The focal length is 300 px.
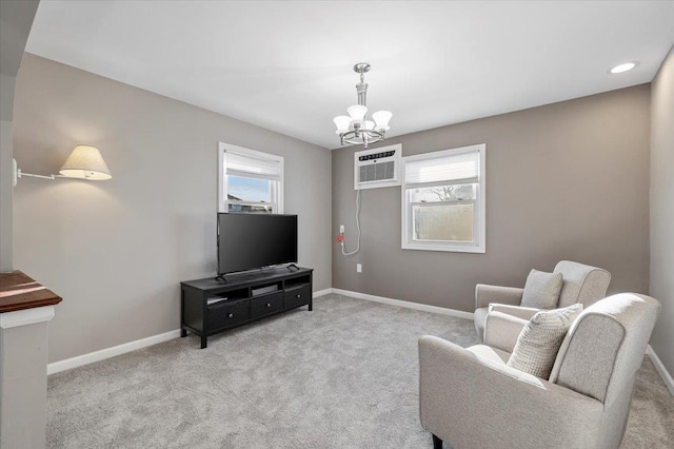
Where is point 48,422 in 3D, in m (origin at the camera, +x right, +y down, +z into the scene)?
(-1.74, 1.19, 1.84)

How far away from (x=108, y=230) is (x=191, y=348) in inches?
52.7

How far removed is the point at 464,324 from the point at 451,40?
2985 millimetres

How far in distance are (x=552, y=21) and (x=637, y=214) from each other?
6.97ft

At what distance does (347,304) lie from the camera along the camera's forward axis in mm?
4535

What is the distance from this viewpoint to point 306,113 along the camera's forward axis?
365 centimetres

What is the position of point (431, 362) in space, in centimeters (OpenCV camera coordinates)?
(47, 68, 151)

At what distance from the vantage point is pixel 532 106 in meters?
3.45

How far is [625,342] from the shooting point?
1.04 meters

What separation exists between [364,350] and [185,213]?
2.38 meters

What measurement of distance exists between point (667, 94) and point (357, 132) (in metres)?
2.48

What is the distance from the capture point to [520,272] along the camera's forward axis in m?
3.53

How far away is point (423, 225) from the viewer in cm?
434

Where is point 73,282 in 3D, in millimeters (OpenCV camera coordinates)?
(-2230, 494, 2570)

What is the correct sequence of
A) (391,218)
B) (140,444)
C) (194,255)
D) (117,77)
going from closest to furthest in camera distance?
1. (140,444)
2. (117,77)
3. (194,255)
4. (391,218)

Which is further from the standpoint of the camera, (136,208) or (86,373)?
(136,208)

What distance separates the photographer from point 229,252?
3.37 m

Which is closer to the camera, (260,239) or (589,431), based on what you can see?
(589,431)

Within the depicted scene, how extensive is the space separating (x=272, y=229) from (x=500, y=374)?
3046mm

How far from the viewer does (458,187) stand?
4.02 metres

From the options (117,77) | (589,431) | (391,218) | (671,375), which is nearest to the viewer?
(589,431)

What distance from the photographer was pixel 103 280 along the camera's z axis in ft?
9.00

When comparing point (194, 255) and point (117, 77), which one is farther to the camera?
point (194, 255)
